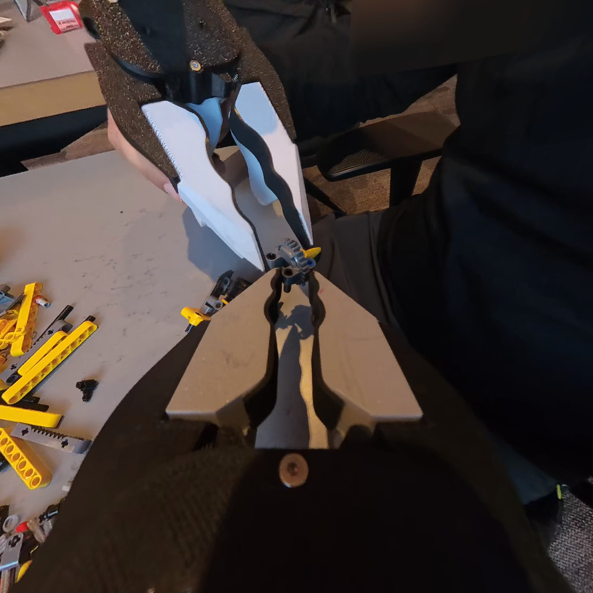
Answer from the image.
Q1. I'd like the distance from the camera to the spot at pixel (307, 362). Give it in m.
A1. 0.194 metres

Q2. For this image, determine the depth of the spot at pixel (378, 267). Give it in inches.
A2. 12.8 inches

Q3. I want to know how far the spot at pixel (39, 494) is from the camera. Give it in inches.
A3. 6.3 inches

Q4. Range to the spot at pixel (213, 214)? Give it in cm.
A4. 13.6 centimetres

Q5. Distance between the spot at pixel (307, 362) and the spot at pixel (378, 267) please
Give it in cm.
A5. 18.6 centimetres

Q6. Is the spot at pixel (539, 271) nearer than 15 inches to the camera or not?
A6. yes

